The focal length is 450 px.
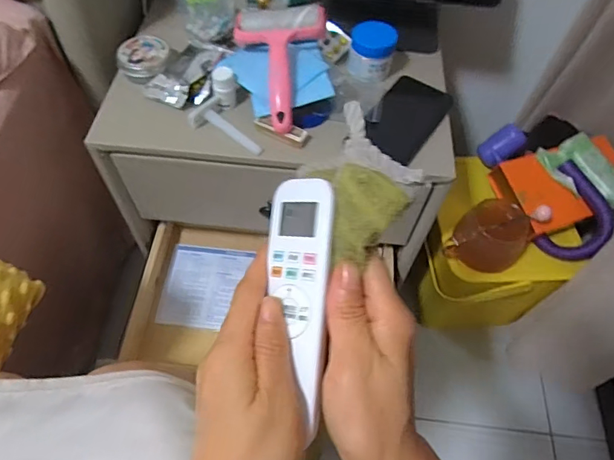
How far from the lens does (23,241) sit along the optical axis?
644 mm

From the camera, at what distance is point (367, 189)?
233mm

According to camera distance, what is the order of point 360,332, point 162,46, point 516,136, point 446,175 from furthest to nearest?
point 516,136 → point 162,46 → point 446,175 → point 360,332

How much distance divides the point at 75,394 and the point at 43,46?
467 mm

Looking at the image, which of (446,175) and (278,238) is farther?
(446,175)

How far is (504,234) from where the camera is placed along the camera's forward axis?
2.206 ft

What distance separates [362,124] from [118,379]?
0.992 ft

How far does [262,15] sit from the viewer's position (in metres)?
0.567

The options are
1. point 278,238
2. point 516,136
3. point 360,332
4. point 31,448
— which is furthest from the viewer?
point 516,136

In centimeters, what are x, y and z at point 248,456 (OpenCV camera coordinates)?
(-2.7, 10.5, 20.9)

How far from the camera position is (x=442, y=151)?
55.0 centimetres

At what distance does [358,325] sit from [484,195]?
0.583 metres

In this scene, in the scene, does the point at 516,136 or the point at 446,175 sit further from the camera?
the point at 516,136

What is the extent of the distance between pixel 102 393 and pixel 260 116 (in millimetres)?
343

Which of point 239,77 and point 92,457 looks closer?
point 92,457

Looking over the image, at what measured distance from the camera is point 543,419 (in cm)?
80.1

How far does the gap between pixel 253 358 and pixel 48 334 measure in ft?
2.081

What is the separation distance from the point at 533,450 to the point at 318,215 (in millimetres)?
767

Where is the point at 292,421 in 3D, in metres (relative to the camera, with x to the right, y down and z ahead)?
(-0.007, 0.094, 0.220)

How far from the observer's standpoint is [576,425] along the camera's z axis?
31.10 inches

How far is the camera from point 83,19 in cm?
57.6

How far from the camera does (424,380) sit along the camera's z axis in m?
0.869

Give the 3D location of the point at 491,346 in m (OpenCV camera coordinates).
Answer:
(0.349, 0.222, 0.855)
